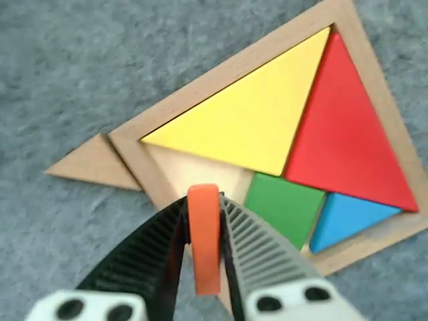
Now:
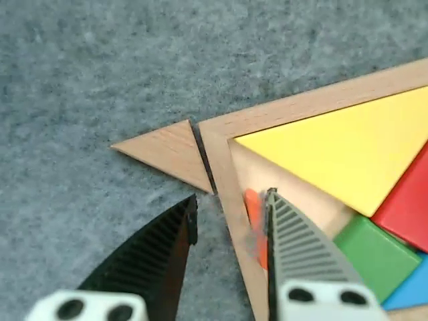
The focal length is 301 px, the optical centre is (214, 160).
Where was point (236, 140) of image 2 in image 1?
[143, 140]
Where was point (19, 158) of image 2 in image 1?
out of view
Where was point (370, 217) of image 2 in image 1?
[282, 176]
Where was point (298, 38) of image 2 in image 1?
[174, 36]
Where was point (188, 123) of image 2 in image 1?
[100, 135]
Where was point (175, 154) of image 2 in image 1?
[98, 165]
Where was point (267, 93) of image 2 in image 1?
[163, 91]
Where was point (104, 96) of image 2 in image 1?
[30, 131]
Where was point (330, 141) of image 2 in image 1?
[224, 119]
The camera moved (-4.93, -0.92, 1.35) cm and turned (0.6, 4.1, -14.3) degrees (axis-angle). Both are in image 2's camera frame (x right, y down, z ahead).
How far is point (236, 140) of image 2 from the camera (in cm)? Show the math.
Match in image 1: (143, 140)
Lens distortion: small
Corrected for the turn = (143, 140) rotated by (-0.6, -4.1, 14.3) degrees = (127, 123)
Disparity in x = 127 − 236 = -109 px
Pixels from centre = 127 − 214 = -87 px
Depth = (focal length × move right − pixels from centre × move ahead) / disparity = (301 × (-4.93) − (-87) × 1.35) / (-109) = (-1483.93 − (-117.45)) / (-109) = -1366.48 / (-109) = 12.5 cm
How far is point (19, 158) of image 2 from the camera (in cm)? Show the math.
Match in image 1: out of view, so can't triangulate
Depth by eye ≈ 14.1 cm
